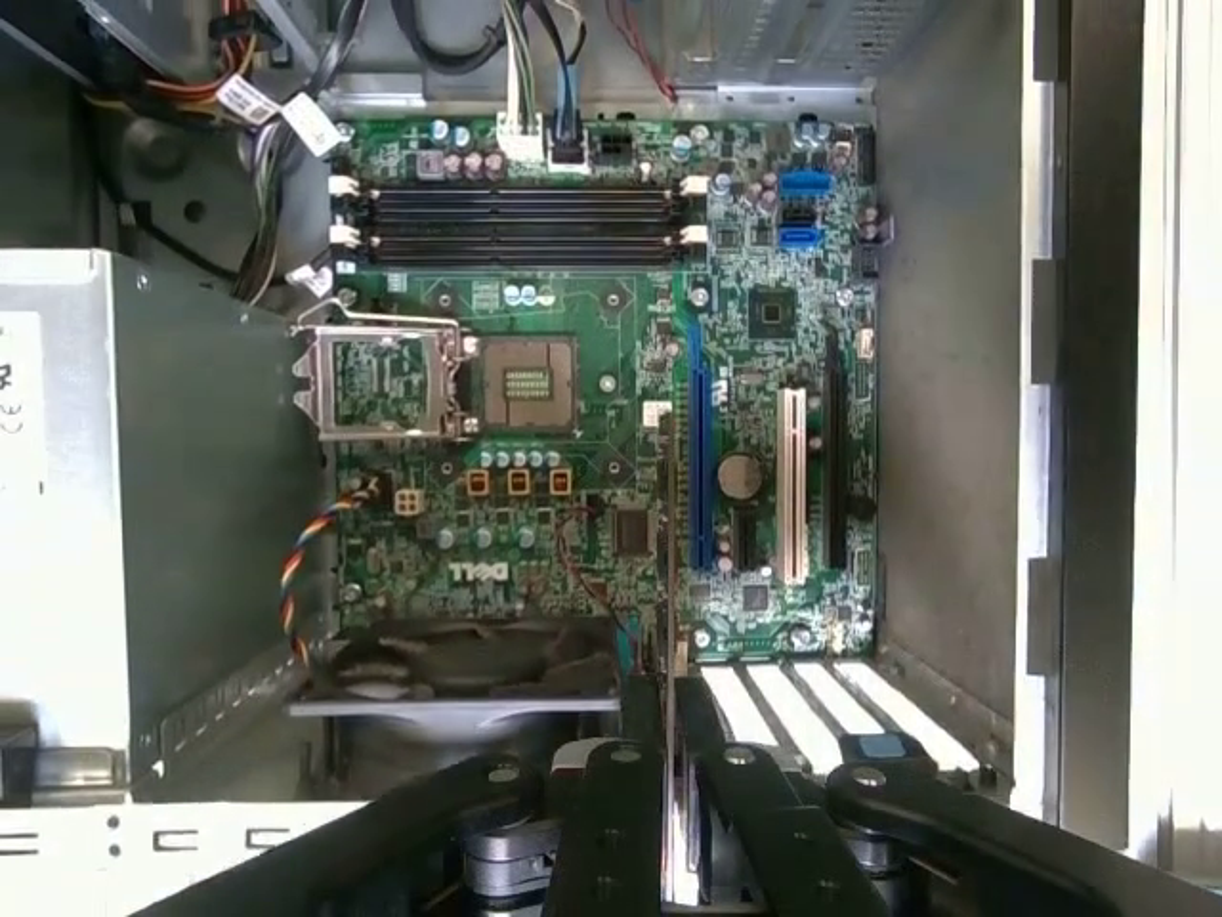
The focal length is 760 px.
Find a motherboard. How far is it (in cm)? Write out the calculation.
Position in the image: (596, 363)
Edge pixels: (310, 377), (875, 391)
Size in pixels = √((875 - 310)² + (391 - 377)²) = 565 px
Physical size ≈ 24.7 cm
Distance from the camera = focal length · physical size / size in pixels = 760 · 24.7 / 565 = 33.2 cm
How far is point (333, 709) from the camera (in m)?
0.198
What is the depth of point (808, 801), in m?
0.104
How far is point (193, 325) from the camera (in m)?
0.233
